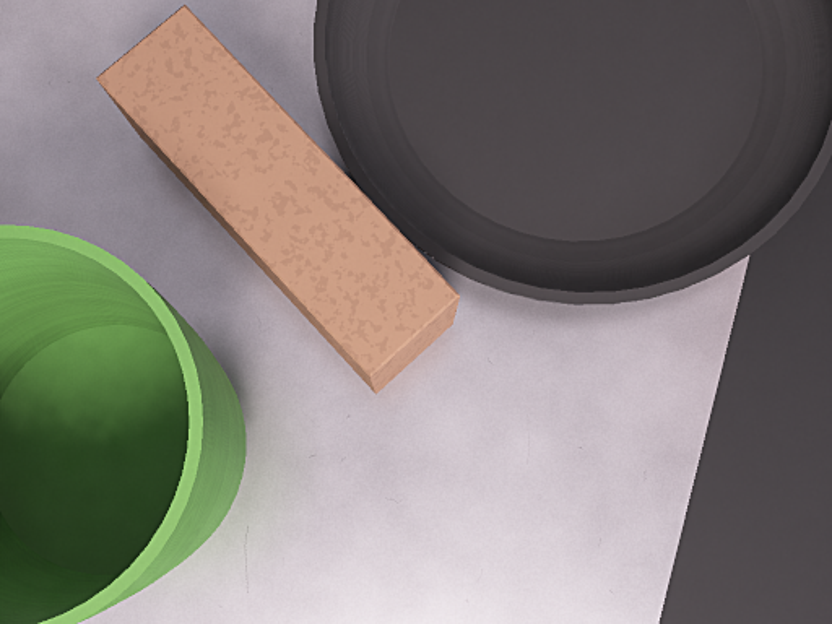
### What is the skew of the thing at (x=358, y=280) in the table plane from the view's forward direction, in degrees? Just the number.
44

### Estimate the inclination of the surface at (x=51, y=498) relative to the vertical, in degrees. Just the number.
90

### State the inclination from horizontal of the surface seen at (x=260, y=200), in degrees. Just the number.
0

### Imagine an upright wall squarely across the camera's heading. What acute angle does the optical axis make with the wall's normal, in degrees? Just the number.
80

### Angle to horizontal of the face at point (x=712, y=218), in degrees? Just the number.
23

